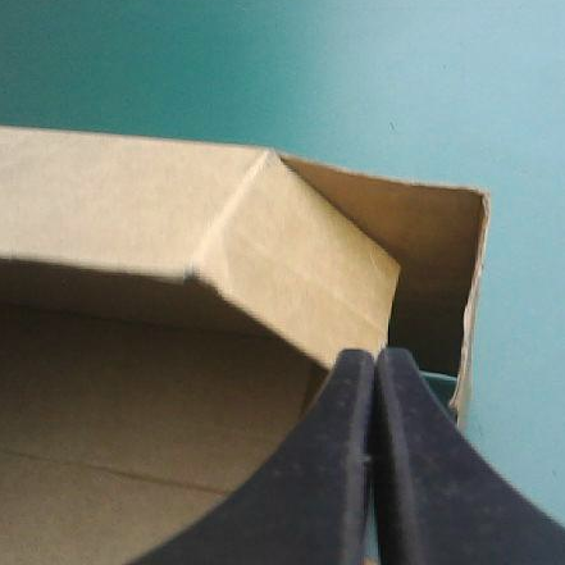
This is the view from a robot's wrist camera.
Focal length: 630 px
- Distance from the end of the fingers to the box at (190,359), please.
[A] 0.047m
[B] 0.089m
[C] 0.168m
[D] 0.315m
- D
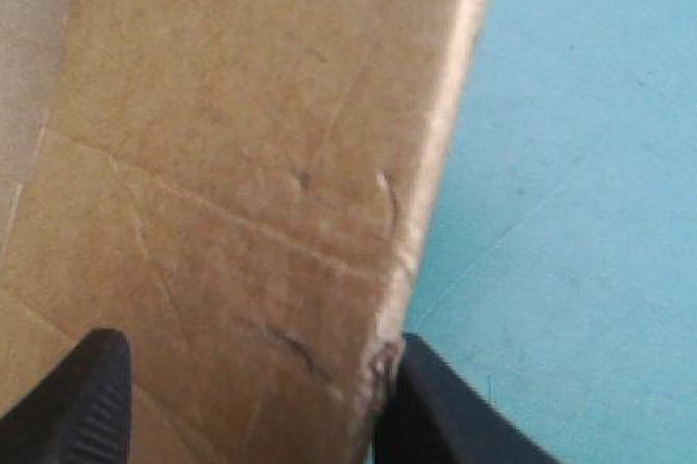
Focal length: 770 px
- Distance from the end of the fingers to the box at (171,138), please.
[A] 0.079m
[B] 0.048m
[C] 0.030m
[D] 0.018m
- B
